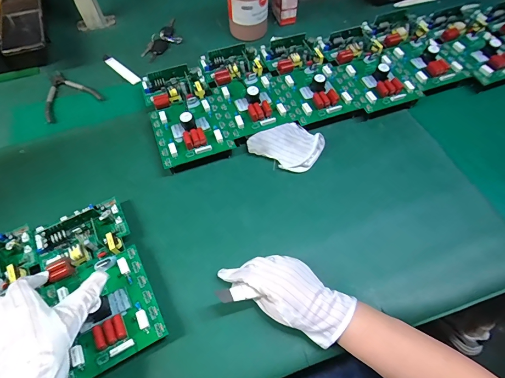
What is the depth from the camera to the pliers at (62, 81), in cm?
64.2
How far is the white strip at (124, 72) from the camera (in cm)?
67.6
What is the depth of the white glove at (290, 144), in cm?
55.2
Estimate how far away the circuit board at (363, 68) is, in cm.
62.7
